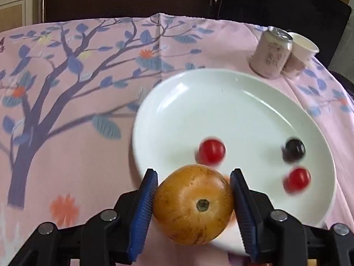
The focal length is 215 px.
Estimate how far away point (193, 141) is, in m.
0.26
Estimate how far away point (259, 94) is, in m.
0.32
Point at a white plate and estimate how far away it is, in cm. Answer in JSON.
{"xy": [231, 87], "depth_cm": 32.2}
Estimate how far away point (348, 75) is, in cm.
128.4
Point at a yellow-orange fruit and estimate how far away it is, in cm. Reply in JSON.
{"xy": [193, 202], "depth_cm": 9.9}
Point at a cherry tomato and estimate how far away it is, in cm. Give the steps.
Location: (212, 150)
Edge pixels: (198, 148), (225, 155)
Apparent span = sqrt((225 - 198)^2 + (155 - 148)^2) = 28 px
Actual span: about 2.9 cm
Depth = focal length * actual span / apparent span = 215 * 2.9 / 28 = 22.3 cm
